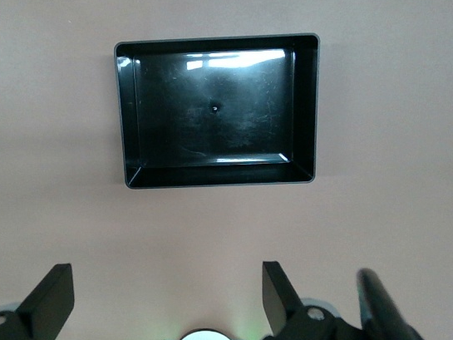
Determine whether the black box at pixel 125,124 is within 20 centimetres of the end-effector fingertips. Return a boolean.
False
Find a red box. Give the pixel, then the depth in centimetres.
Can't see any red box.
